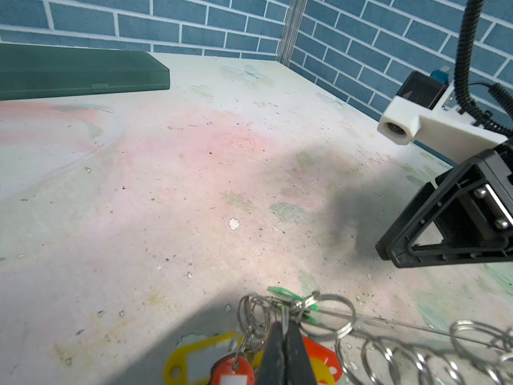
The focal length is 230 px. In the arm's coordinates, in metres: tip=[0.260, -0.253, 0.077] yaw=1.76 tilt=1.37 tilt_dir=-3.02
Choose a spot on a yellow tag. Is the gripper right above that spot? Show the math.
Yellow tag: pixel (196, 358)
Where the gripper would land: below the picture
Gap right in the picture ≈ -0.028 m
Gap up in the picture ≈ 0.008 m
Picture right, in the arm's axes = (cos(yaw), sin(yaw)) = (cos(1.76), sin(1.76)) = (-0.188, 0.982)
Picture up, in the arm's axes = (-sin(yaw), cos(yaw)) = (-0.982, -0.188)
Move = gap right × picture right + gap up × picture up = -0.028 × (-0.188, 0.982) + 0.008 × (-0.982, -0.188) = (-0.003, -0.029) m
New position = tip + move = (0.260, -0.253) + (-0.003, -0.029) = (0.257, -0.282) m
Distance to move = √((-0.003)² + (-0.029)²) = 0.029 m
Lined up (within 0.02 m)? 0.029 ≥ 0.02, so no
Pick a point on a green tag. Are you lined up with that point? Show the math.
Green tag: pixel (290, 296)
Where the gripper would land: below the picture
Gap right in the picture ≈ 0.031 m
Gap up in the picture ≈ 0.055 m
Picture right, in the arm's axes = (cos(yaw), sin(yaw)) = (cos(1.76), sin(1.76)) = (-0.188, 0.982)
Picture up, in the arm's axes = (-sin(yaw), cos(yaw)) = (-0.982, -0.188)
Move = gap right × picture right + gap up × picture up = 0.031 × (-0.188, 0.982) + 0.055 × (-0.982, -0.188) = (-0.060, 0.020) m
New position = tip + move = (0.260, -0.253) + (-0.060, 0.020) = (0.200, -0.233) m
Distance to move = √((-0.060)² + 0.020²) = 0.063 m
Lined up (within 0.02 m)? 0.063 ≥ 0.02, so no
